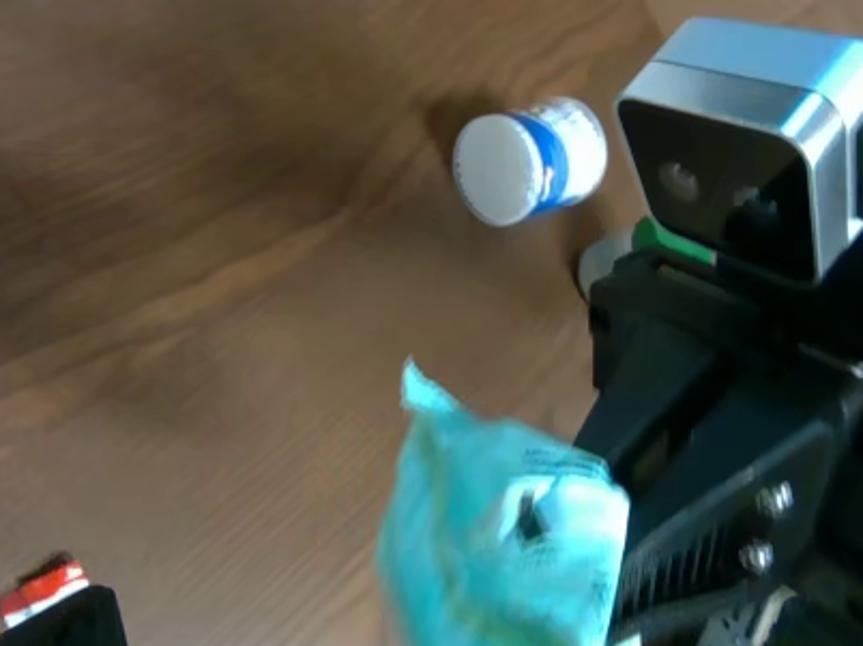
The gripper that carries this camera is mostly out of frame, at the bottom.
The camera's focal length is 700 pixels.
1. Estimate the distance from the fingertips to the crinkled pale-green plastic packet at <505, 518>. [cm] Return JSON.
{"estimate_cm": 2.8}
